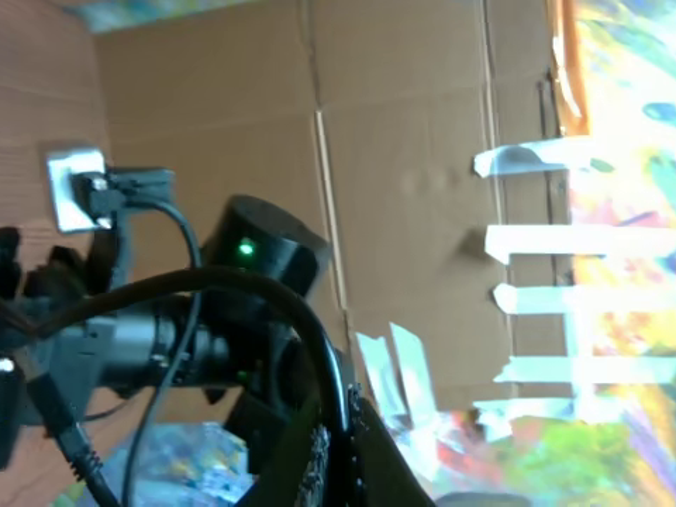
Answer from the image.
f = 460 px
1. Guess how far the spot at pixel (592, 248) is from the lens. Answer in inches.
31.5
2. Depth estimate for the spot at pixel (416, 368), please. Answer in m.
0.885
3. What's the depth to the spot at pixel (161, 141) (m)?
0.906
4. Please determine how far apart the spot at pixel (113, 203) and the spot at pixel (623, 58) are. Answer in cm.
83.4
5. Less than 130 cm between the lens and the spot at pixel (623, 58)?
Yes
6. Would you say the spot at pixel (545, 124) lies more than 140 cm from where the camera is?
No
